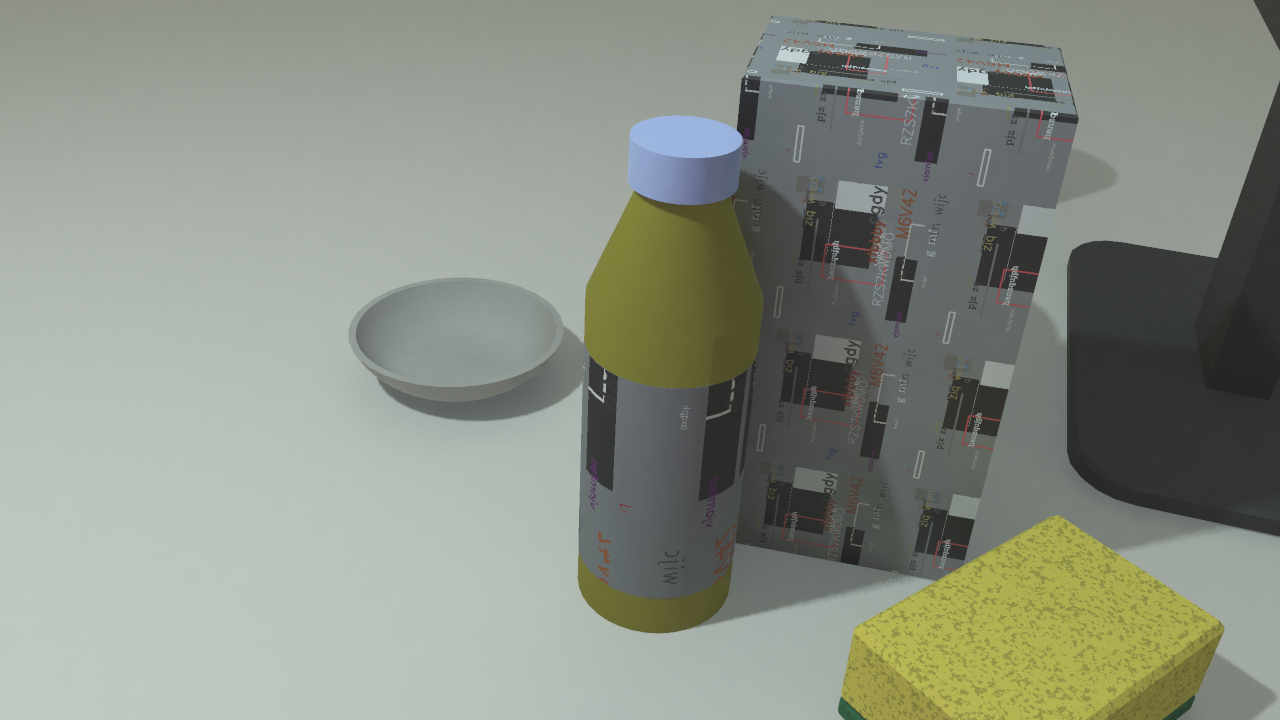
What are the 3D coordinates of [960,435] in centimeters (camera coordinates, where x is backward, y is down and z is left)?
(-36.9, 2.4, -10.0)

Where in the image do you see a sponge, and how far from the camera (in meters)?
[1033,640], 0.330 meters

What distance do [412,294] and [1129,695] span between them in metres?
0.33

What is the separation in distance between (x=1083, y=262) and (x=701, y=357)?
34.3cm

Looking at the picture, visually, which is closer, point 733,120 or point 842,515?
point 842,515

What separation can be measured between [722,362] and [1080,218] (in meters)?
0.41

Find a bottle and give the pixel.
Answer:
[668,384]

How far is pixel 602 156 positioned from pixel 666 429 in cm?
39.7

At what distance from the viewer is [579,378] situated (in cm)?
49.6

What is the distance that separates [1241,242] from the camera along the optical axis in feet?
1.59

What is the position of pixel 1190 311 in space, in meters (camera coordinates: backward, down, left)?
(-0.552, -0.023, -0.258)

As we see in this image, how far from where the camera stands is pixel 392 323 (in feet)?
1.65

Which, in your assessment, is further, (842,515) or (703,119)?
(842,515)

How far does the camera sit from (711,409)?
0.33 m

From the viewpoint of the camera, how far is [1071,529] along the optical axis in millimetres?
372

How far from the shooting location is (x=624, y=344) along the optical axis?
321 millimetres

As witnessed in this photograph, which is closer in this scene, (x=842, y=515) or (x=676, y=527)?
(x=676, y=527)

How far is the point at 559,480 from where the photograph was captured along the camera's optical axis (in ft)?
1.44

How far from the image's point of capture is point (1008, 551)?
1.186 ft
